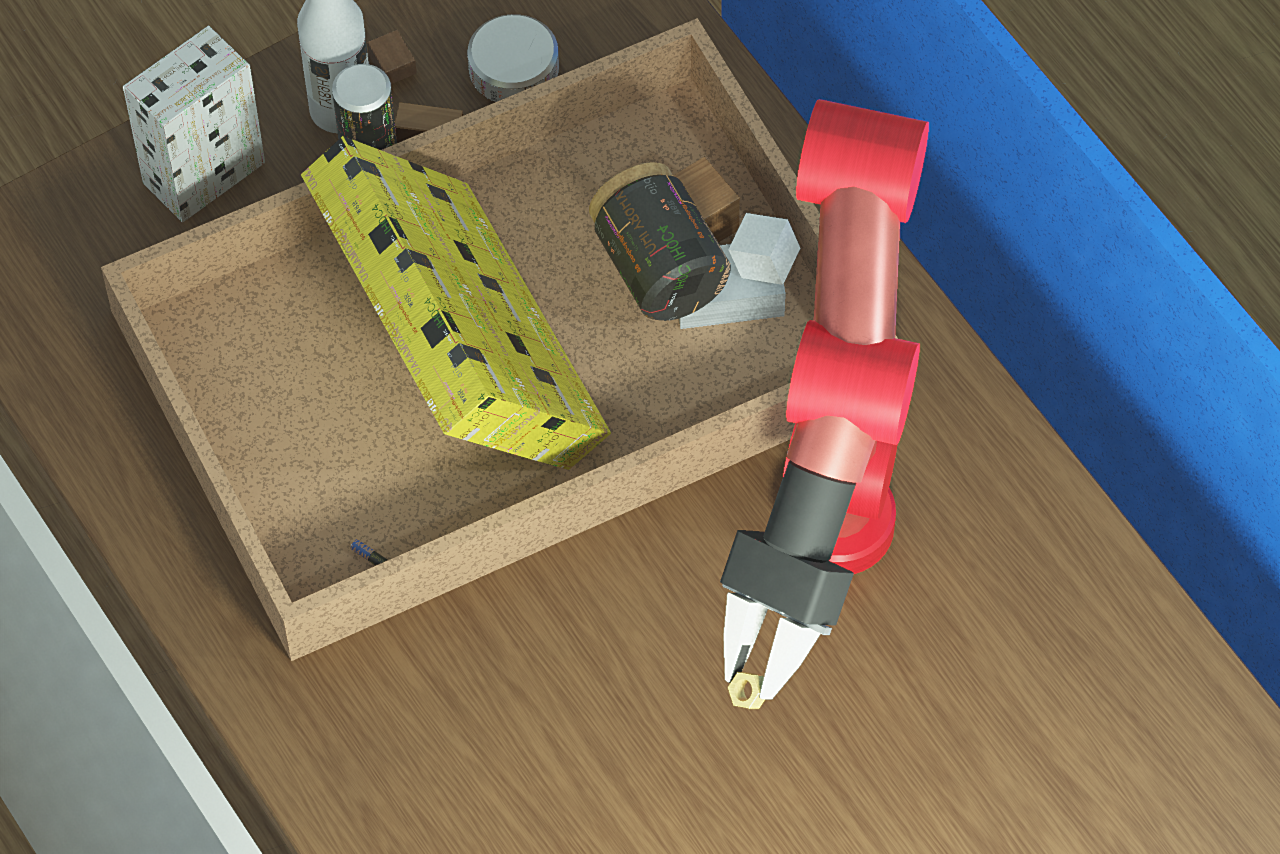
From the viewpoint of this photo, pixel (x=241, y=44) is 15.6 feet away.
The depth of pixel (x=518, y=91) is 12.5 feet.
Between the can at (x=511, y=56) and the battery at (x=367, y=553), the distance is 1.7 feet.
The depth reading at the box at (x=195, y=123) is 12.0 feet.
